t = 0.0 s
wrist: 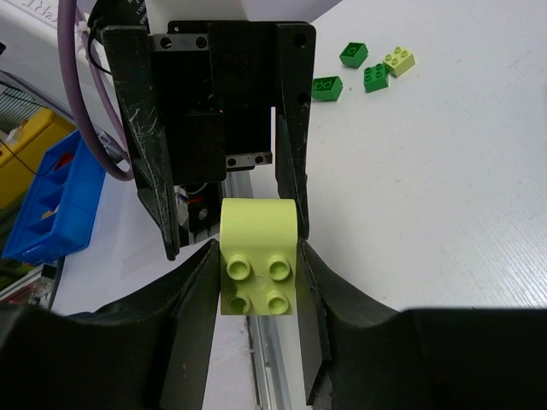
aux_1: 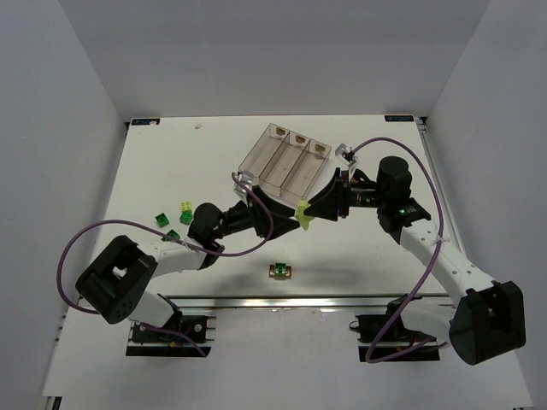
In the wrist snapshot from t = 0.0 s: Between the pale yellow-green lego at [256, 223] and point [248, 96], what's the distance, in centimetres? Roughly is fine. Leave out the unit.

11

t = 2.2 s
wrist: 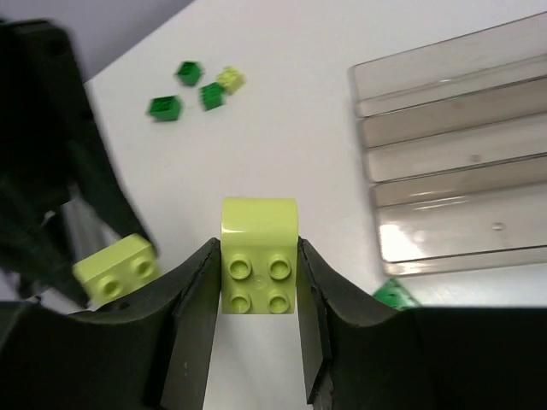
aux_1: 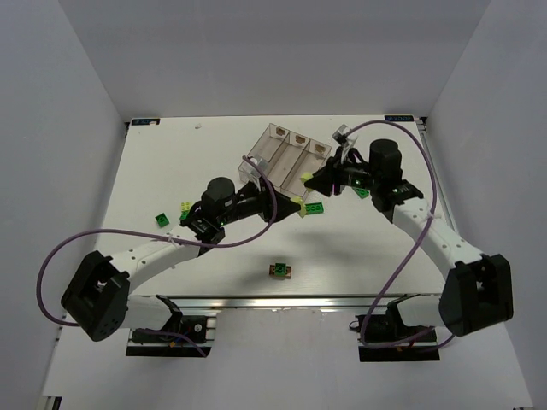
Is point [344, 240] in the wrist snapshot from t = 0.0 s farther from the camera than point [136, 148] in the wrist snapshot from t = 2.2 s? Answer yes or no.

no

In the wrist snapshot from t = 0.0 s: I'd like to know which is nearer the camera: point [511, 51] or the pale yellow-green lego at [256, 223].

pale yellow-green lego at [256, 223]

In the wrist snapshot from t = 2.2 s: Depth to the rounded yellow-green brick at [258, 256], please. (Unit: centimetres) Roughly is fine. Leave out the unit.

14

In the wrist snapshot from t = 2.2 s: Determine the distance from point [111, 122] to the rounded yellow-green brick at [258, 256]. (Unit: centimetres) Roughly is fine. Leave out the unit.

57

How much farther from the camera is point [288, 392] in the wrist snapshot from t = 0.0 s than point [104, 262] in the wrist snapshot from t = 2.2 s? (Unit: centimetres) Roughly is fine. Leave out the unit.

21

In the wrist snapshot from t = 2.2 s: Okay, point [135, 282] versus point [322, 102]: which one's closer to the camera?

point [135, 282]

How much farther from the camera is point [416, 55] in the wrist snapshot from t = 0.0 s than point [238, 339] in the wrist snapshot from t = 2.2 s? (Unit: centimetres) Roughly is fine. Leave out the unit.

12

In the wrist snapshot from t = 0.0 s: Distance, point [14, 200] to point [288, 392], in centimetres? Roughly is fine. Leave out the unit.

392

